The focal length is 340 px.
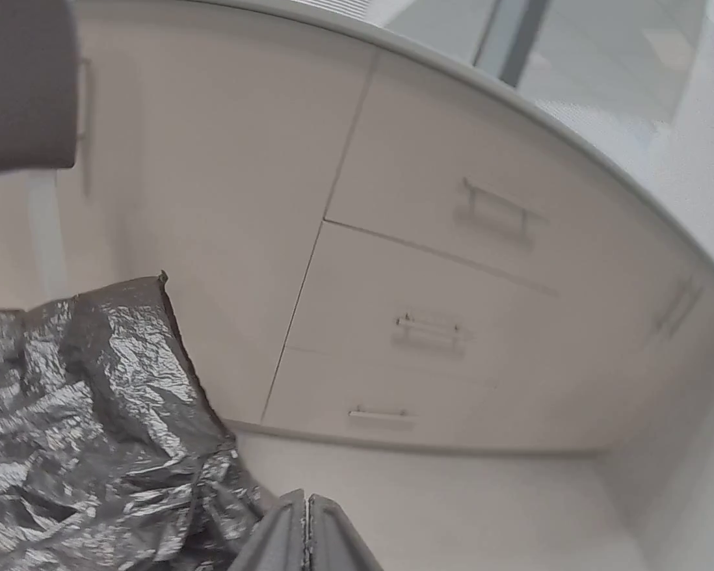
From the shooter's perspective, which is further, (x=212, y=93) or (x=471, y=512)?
(x=471, y=512)

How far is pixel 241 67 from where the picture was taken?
0.330 metres

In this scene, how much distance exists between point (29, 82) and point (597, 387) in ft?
3.601

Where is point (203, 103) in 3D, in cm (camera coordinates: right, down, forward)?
(-16.8, -21.5, 34.0)

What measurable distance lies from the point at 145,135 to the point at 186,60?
0.333ft

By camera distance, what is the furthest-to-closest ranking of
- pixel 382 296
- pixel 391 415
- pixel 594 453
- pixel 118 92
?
pixel 594 453, pixel 391 415, pixel 382 296, pixel 118 92

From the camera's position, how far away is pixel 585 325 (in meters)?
0.611

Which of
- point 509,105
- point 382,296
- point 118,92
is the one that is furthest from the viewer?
point 382,296

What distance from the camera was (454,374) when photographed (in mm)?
625

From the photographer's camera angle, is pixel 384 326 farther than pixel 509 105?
Yes

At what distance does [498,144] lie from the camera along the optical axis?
0.416 meters

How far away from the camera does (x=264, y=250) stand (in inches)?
17.50

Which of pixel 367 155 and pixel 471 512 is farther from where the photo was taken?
pixel 471 512

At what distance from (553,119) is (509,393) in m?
0.533

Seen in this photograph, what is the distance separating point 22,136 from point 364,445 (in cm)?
88.4

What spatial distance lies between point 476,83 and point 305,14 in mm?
208

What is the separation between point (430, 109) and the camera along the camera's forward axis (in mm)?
385

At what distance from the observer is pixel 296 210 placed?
0.424 m

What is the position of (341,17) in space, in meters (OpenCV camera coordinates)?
(-0.006, -0.288, 0.313)

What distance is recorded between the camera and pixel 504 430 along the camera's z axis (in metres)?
0.764

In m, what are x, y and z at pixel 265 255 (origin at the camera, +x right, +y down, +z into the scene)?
(-0.124, -0.043, 0.449)

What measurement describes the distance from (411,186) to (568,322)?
0.421m

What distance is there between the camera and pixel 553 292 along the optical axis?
0.556 m
